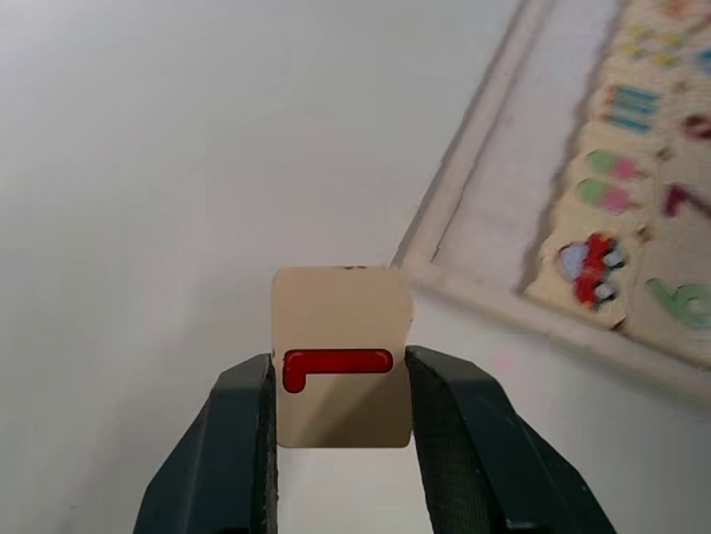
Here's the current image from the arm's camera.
is the pale-wood tile at (341,357) thinner than 1 centimeter across
A. Yes
B. No
B
What's your best estimate of how long the pale-wood tile at (341,357) is?
A. 3 centimeters
B. 6 centimeters
C. 22 centimeters
D. 12 centimeters
A
